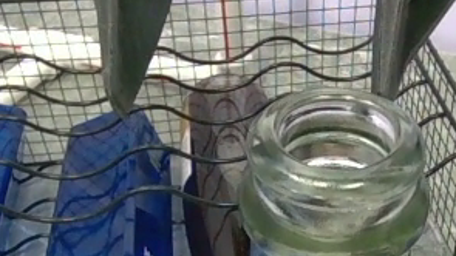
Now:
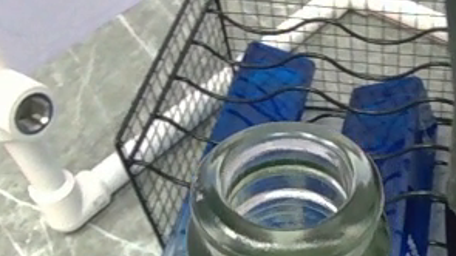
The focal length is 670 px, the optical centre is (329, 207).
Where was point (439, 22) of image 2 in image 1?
[160, 64]
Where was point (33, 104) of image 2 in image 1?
out of view
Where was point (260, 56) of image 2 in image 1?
out of view
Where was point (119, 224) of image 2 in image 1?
out of view
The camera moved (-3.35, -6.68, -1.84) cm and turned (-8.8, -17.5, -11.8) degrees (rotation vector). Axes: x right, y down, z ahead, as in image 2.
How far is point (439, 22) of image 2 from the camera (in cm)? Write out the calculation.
In image 1: (160, 64)
Lens distortion: small
With the camera's turn undone = (160, 64) rotated by (8.8, 17.5, 11.8) degrees = (408, -55)
Shift in y = -55 - 22 = -77 px
Pixels from centre = -55 - 207 = -262 px
Depth = (focal length · move down - pixels from centre · move ahead) / shift = (670 · (-6.68) - (-262) · (-1.84)) / (-77) = (-4475.6 - 482.08) / (-77) = -4957.68 / (-77) = 64.4 cm
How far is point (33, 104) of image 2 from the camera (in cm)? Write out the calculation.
In image 1: out of view, so can't triangulate
Depth ≈ 41.4 cm
